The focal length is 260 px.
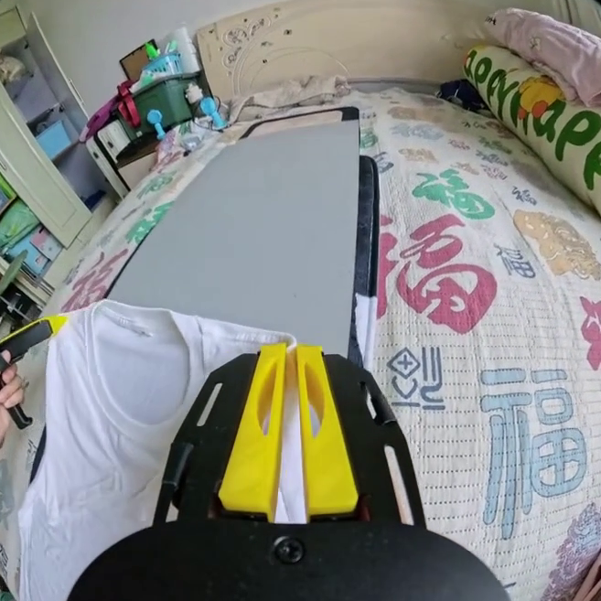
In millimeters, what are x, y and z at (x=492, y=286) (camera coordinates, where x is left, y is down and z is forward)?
(-262, -30, 301)

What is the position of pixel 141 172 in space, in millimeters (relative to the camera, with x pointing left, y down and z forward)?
(1017, -885, 1429)

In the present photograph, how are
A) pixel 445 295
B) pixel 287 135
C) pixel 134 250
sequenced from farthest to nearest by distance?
pixel 287 135, pixel 134 250, pixel 445 295

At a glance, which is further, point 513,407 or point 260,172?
point 260,172

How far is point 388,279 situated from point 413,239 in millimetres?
100

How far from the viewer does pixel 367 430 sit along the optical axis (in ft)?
0.23

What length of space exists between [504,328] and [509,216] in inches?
11.53

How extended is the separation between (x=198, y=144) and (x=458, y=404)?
1.36 meters

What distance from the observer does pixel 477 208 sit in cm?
41.9

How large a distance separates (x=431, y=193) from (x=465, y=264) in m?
0.20

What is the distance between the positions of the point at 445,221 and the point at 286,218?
27.0 cm

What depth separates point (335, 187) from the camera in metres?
0.48

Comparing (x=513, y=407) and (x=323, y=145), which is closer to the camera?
(x=513, y=407)

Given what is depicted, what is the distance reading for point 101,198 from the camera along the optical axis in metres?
2.22

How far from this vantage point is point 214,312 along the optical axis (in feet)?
1.14

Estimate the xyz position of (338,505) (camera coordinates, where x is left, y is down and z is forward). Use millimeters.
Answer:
(-10, 49, 49)

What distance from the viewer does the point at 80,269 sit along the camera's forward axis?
0.65 metres

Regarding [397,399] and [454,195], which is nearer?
[397,399]

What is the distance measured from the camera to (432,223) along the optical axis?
1.295 ft

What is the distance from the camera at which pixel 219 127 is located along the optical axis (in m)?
1.18

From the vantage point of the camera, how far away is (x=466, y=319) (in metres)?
0.28

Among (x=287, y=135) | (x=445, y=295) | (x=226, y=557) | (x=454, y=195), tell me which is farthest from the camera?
(x=287, y=135)

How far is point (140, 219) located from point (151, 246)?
245 mm
